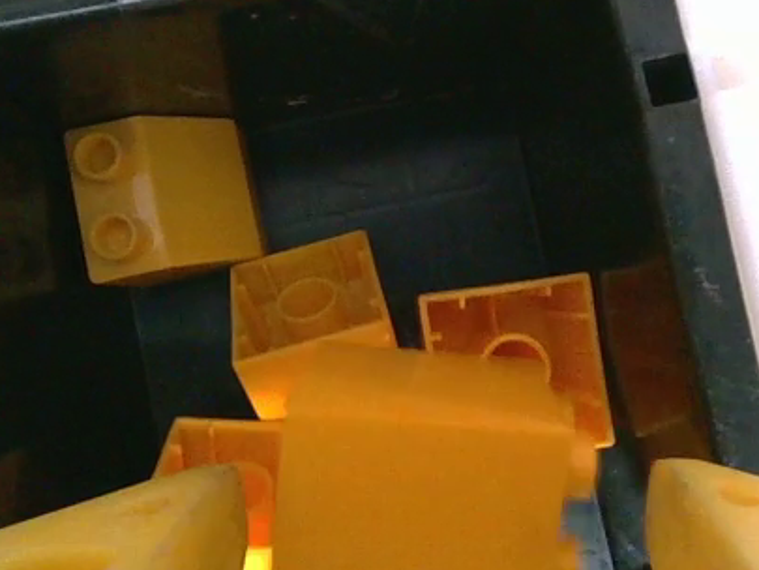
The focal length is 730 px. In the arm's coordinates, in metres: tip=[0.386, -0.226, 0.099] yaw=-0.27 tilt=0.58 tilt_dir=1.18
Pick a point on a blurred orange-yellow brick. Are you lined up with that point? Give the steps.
Blurred orange-yellow brick: at (416, 490)
Where the gripper would land: (436, 468)
Offset right in the image ≈ -0.003 m
Offset up in the image ≈ -0.003 m
Image right, in the arm's axes = (cos(yaw), sin(yaw)) = (cos(-0.27), sin(-0.27)) = (0.964, -0.267)
Image up, in the arm's axes = (-sin(yaw), cos(yaw)) = (0.267, 0.964)
Move = offset right × image right + offset up × image up = -0.003 × (0.964, -0.267) + (-0.003) × (0.267, 0.964) = (-0.004, -0.002) m
New position = tip + move = (0.386, -0.226) + (-0.004, -0.002) = (0.382, -0.228) m
Length of the move = √((-0.004)² + (-0.002)²) = 0.004 m
Lined up (within 0.02 m)? 0.004 < 0.02, so yes
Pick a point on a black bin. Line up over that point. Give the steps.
Black bin: at (388, 21)
Where the gripper would land: (436, 468)
Offset right in the image ≈ -0.007 m
Offset up in the image ≈ 0.073 m
Image right, in the arm's axes = (cos(yaw), sin(yaw)) = (cos(-0.27), sin(-0.27)) = (0.964, -0.267)
Image up, in the arm's axes = (-sin(yaw), cos(yaw)) = (0.267, 0.964)
Move = offset right × image right + offset up × image up = -0.007 × (0.964, -0.267) + 0.073 × (0.267, 0.964) = (0.013, 0.072) m
New position = tip + move = (0.386, -0.226) + (0.013, 0.072) = (0.399, -0.154) m
Length of the move = √(0.013² + 0.072²) = 0.073 m
Lined up already (within 0.02 m)? 0.073 ≥ 0.02, so no
